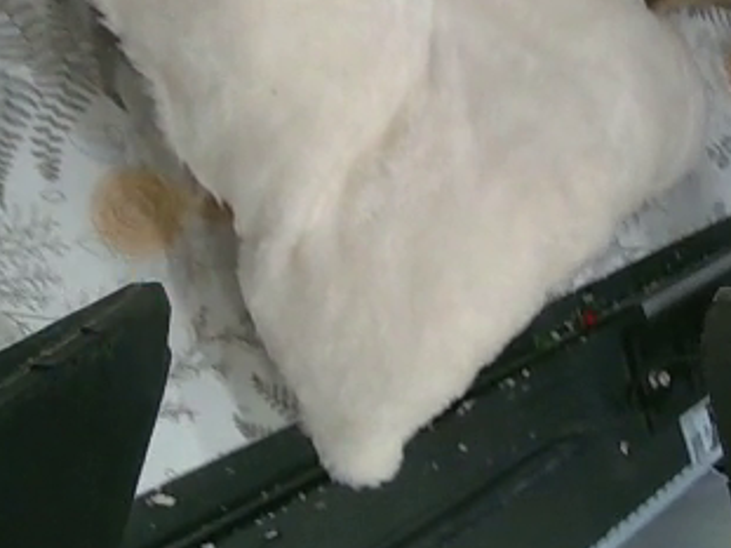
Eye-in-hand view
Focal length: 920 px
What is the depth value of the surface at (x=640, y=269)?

About 63.0 cm.

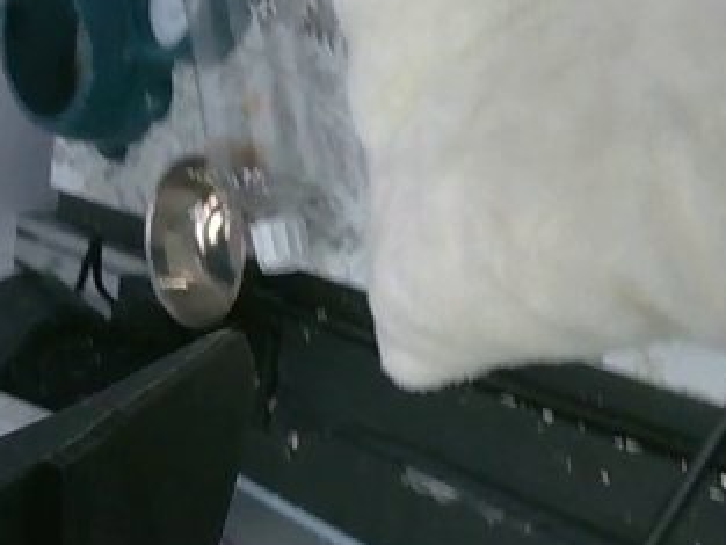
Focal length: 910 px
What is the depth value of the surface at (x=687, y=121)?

About 28.2 cm.

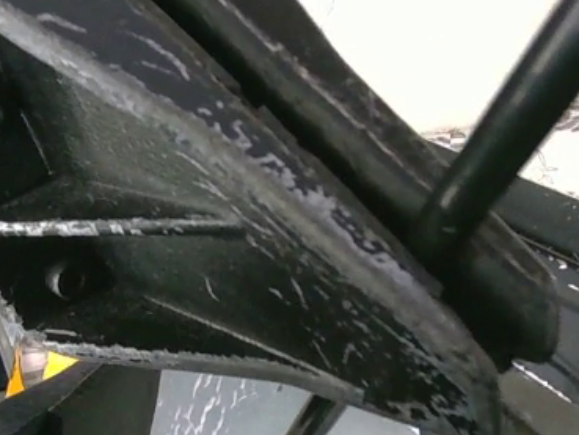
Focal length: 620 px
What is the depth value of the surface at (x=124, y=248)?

About 9.4 cm.

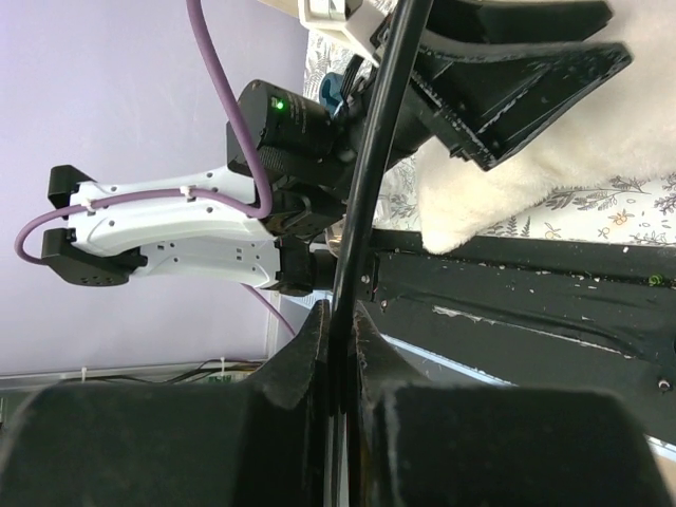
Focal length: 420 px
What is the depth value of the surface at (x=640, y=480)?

About 2.9 cm.

